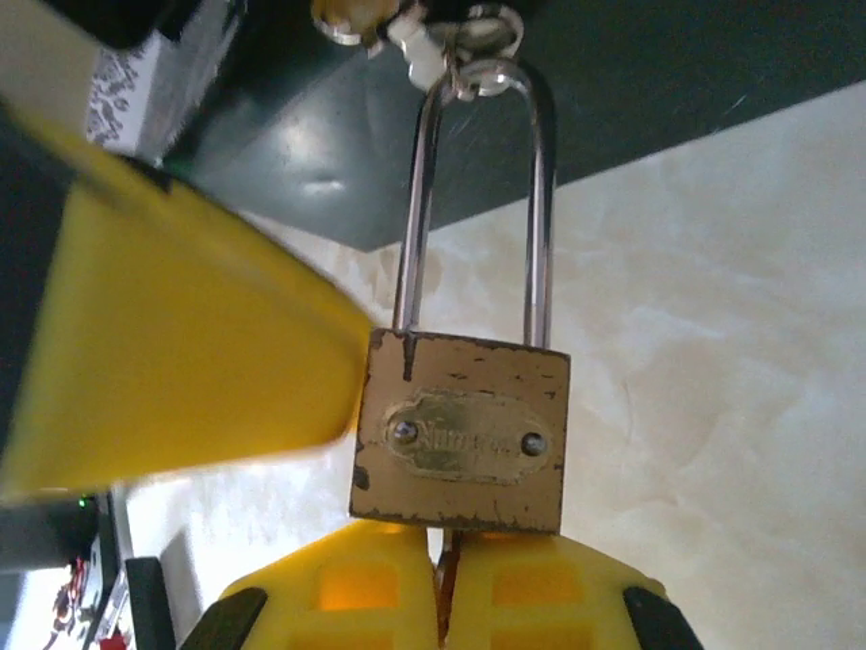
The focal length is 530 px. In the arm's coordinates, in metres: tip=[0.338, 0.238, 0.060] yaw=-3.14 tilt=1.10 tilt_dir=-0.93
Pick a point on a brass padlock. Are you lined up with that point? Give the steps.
Brass padlock: pixel (460, 434)
Where the gripper would land if lowered straight down: (586, 522)
Gap right in the picture: about 0.024 m (measured in the arm's xy plane; from this camera angle, the point appears left of the landing spot)
Gap up in the picture: about 0.012 m
Picture right, in the arm's axes = (cos(yaw), sin(yaw)) = (cos(-3.14), sin(-3.14)) = (-1.000, -0.002)
Picture up, in the arm's axes = (-sin(yaw), cos(yaw)) = (0.002, -1.000)
Move = gap right * picture right + gap up * picture up = 0.024 * (-1.000, -0.002) + 0.012 * (0.002, -1.000) = (-0.024, -0.012) m
Target = tip + move = (0.338, 0.238) + (-0.024, -0.012) = (0.314, 0.226) m
Length of the move = sqrt((-0.024)^2 + (-0.012)^2) = 0.027 m
Lined up (within 0.02 m)? 0.027 >= 0.02, so no
